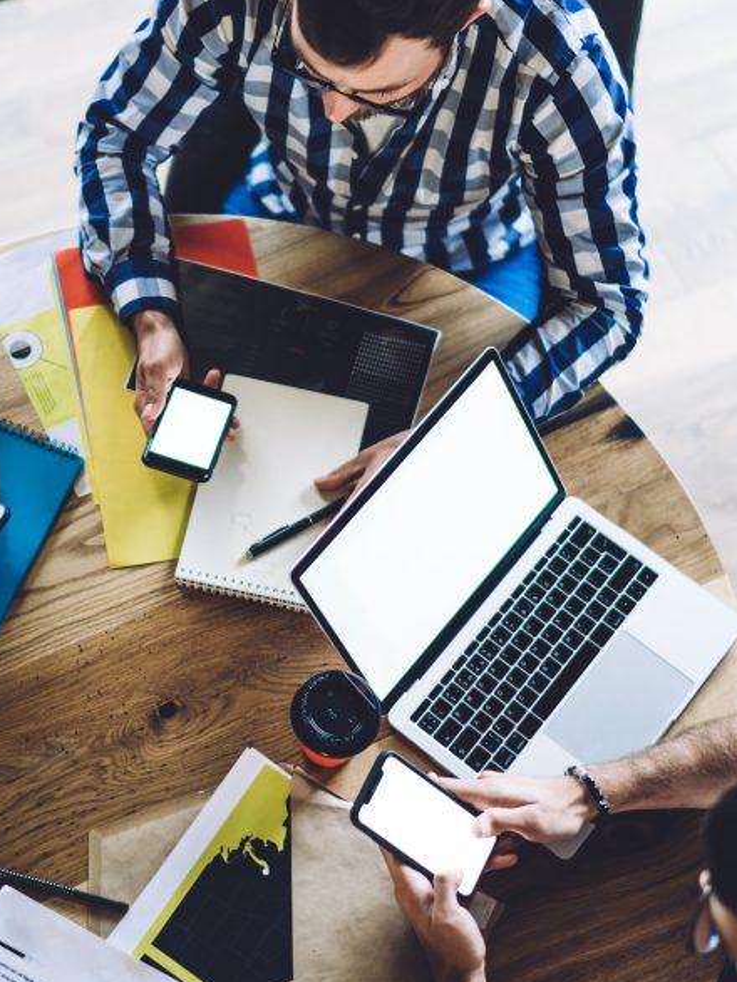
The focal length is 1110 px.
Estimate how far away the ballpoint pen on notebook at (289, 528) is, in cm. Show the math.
Edges: (244, 556), (345, 499)
True span ≈ 14.1 cm
Apparent span = √((345 − 244)² + (556 − 499)²) = 116 px
Distance from the camera = focal length × true span / apparent span = 1110 × 14.1 / 116 = 134.9 cm
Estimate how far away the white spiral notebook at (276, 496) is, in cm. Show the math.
Edges: (302, 388), (245, 599)
True span ≈ 27.2 cm
Apparent span = √((302 − 245)² + (599 − 388)²) = 219 px
Distance from the camera = focal length × true span / apparent span = 1110 × 27.2 / 219 = 137.9 cm
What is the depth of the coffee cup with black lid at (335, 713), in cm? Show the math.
Edges: (334, 669), (334, 769)
True span ≈ 11.1 cm
Apparent span = 769 − 669 = 100 px
Distance from the camera = focal length × true span / apparent span = 1110 × 11.1 / 100 = 123.2 cm
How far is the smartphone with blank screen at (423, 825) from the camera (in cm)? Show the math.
Edges: (362, 783), (487, 864)
True span ≈ 15.8 cm
Apparent span = √((487 − 362)² + (864 − 783)²) = 149 px
Distance from the camera = focal length × true span / apparent span = 1110 × 15.8 / 149 = 117.7 cm
